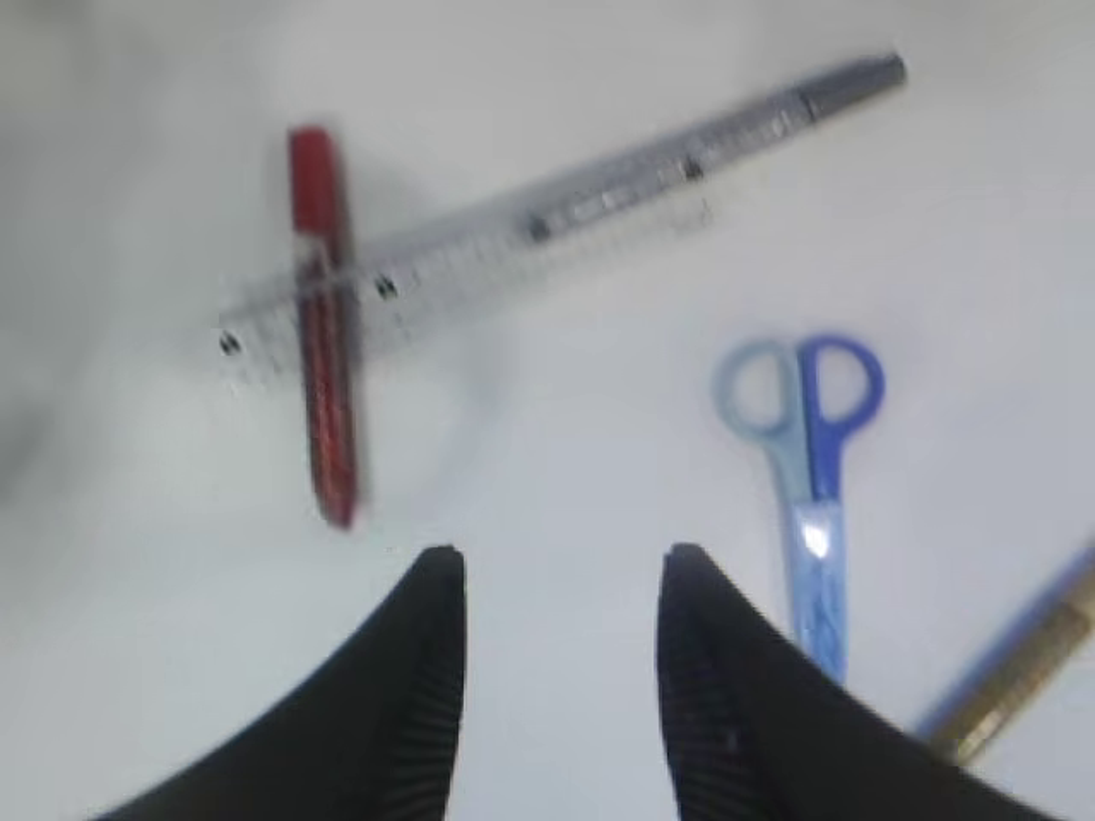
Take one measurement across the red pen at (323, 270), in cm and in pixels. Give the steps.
Actual size ≈ 12.5 cm
Opposite edges: (315, 126), (338, 526)
Size in pixels = √((338 - 315)² + (526 - 126)²) = 401 px
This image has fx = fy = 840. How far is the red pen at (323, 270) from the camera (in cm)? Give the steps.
Distance = focal length × actual size / size in pixels = 840 × 12.5 / 401 = 26.2 cm
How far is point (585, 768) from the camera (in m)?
0.28
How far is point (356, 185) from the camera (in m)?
0.27
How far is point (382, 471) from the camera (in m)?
0.27
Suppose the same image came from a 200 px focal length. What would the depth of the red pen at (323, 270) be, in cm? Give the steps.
Distance = focal length × actual size / size in pixels = 200 × 12.5 / 401 = 6.2 cm
